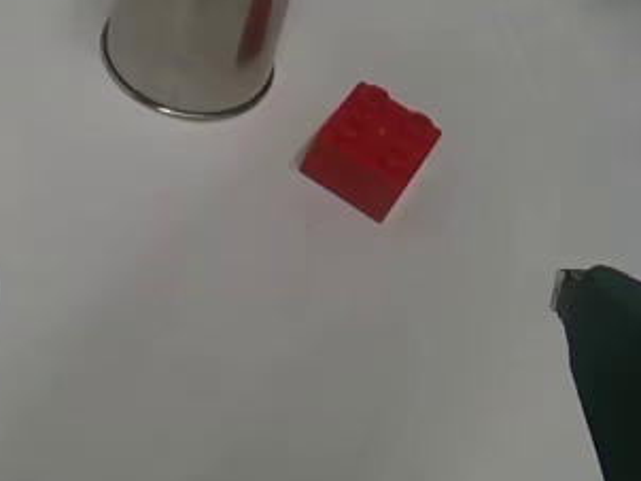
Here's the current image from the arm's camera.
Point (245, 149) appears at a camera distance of 26.9 cm.
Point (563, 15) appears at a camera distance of 35.9 cm.
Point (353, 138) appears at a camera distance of 25.7 cm.
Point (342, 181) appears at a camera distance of 26.4 cm.
